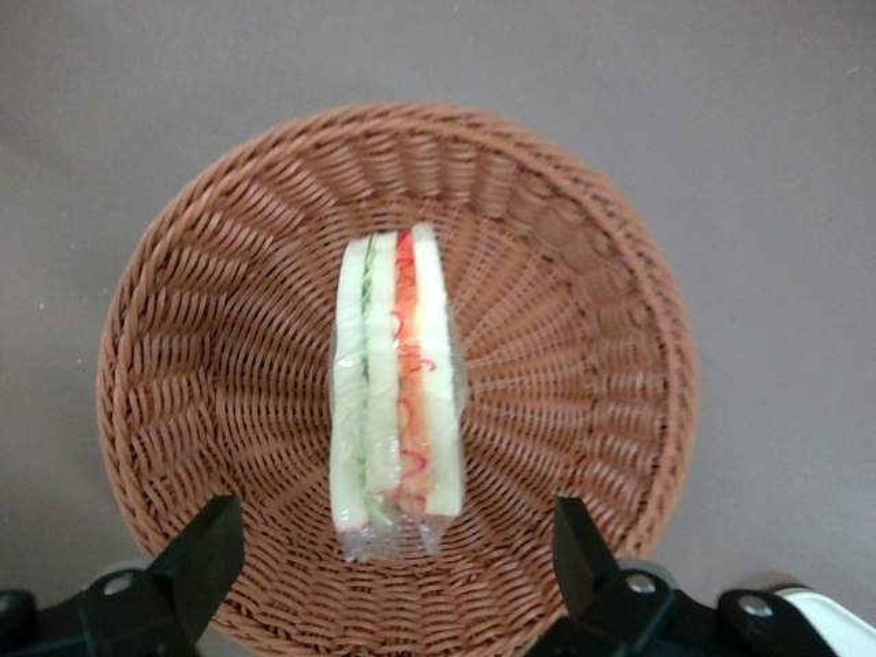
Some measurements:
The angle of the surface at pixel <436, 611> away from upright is 36°.
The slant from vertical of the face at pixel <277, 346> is 89°.
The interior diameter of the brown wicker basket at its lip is 264 mm.
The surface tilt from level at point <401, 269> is 45°.
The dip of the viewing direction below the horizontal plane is 84°.
